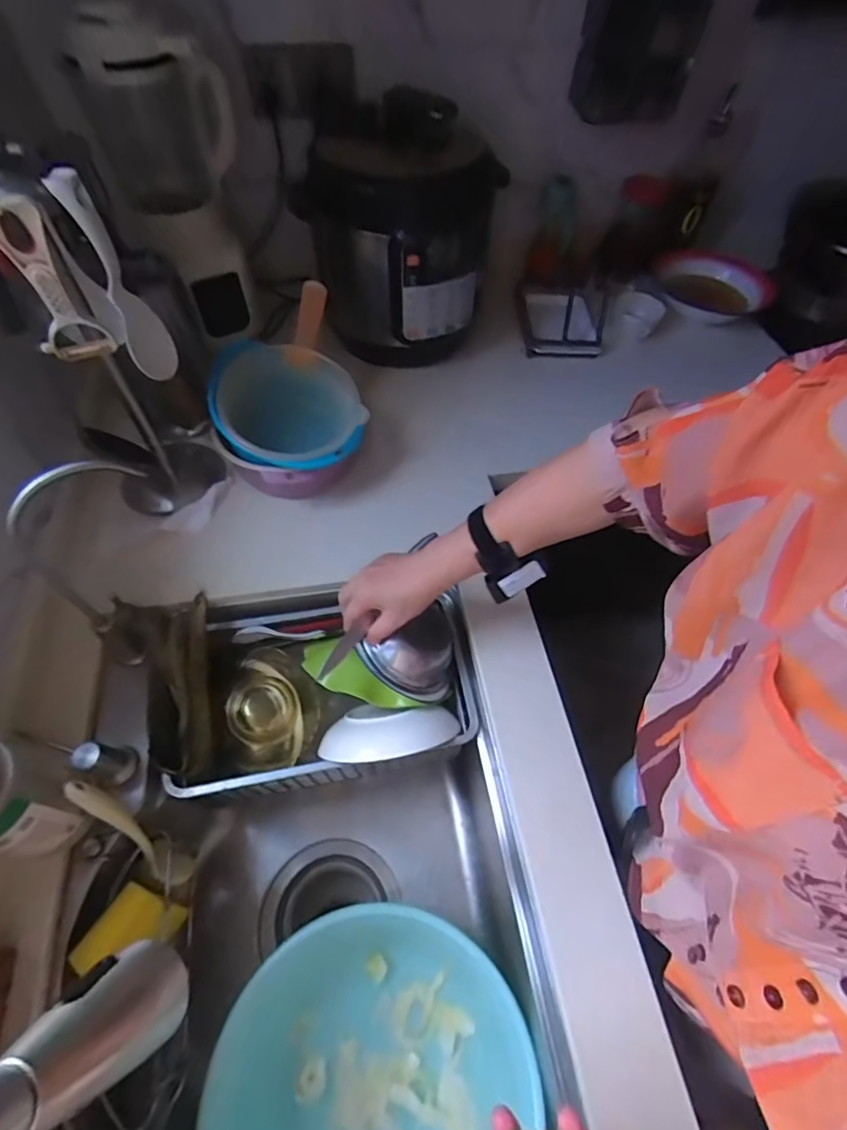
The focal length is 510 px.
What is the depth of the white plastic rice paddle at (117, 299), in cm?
52.3
